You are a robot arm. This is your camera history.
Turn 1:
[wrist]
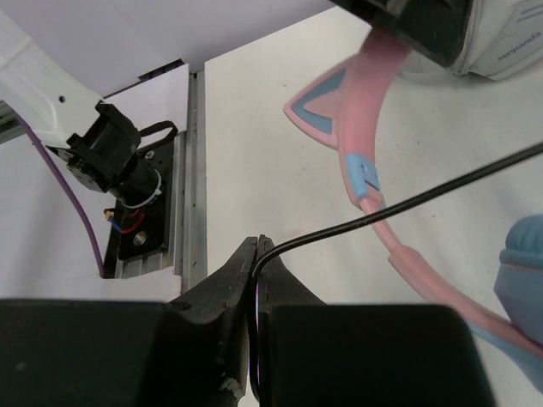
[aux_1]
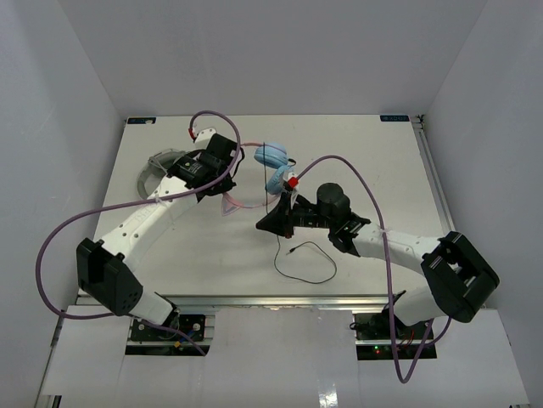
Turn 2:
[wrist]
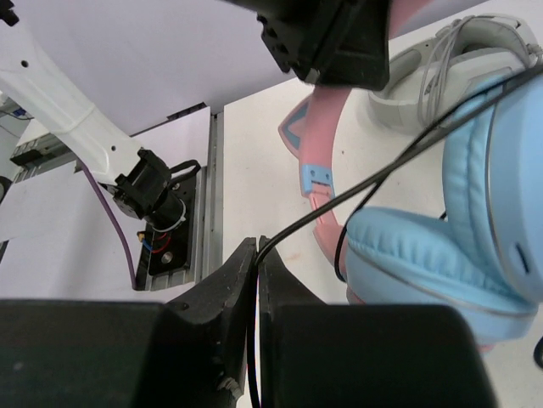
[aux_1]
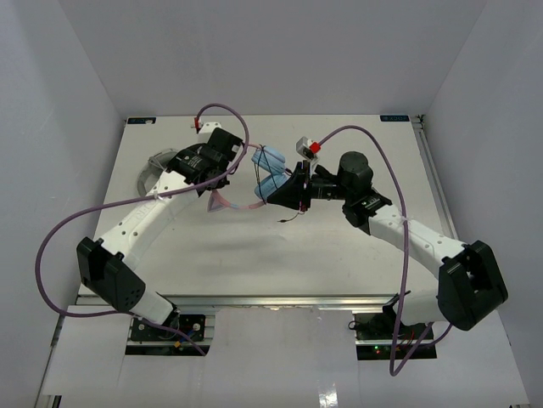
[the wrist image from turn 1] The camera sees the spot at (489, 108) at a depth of 364 millimeters.
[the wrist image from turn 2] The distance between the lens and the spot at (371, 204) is 444 millimeters.
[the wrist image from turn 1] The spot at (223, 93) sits 554 millimeters from the camera.
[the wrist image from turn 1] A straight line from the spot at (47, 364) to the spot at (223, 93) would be 563 millimeters long.
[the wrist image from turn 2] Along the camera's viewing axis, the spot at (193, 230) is 540 millimeters out.
